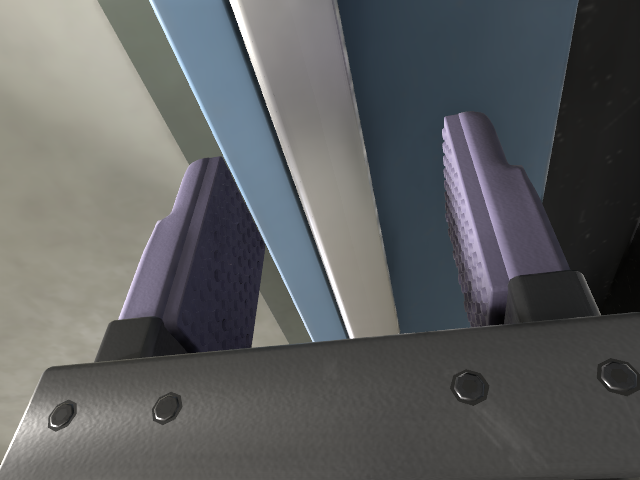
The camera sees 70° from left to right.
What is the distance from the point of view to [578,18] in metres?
0.20

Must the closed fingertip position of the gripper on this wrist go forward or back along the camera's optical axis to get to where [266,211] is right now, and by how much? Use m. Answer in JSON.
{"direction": "forward", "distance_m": 0.065}

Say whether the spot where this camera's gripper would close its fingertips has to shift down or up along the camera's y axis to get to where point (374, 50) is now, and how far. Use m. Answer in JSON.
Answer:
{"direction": "up", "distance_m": 0.048}

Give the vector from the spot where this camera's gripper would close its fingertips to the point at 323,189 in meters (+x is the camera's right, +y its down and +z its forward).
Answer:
(-0.005, -0.002, 0.016)

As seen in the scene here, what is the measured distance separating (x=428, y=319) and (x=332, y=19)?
0.20 meters

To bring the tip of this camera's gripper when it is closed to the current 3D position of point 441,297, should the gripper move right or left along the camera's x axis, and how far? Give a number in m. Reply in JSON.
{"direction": "right", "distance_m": 0.063}

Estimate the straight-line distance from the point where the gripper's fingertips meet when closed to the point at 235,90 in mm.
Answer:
55

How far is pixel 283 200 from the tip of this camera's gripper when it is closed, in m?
0.07

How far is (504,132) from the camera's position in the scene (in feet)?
0.60

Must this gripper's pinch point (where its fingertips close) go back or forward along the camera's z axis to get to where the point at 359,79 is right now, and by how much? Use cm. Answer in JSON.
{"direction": "forward", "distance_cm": 2.7}

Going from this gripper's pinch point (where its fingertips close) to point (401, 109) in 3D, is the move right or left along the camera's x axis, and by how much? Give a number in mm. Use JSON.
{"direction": "right", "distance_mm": 24}

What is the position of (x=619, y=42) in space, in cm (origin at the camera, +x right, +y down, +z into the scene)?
(13.9, -9.2, 21.3)

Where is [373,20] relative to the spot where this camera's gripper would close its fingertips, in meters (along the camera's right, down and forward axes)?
(0.011, -0.055, 0.014)

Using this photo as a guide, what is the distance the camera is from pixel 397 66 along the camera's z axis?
15.6cm

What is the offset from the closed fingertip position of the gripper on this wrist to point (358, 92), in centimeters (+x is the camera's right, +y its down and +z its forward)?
(0.7, -3.7, 3.1)

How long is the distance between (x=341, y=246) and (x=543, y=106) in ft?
0.31

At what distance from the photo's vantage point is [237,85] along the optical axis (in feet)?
0.50

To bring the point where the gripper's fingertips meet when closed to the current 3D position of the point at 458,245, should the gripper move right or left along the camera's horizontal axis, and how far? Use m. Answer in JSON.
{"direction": "right", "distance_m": 0.027}

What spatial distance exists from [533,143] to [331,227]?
96 mm

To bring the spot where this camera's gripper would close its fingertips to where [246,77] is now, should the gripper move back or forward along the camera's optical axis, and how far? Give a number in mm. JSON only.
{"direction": "forward", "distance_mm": 21}
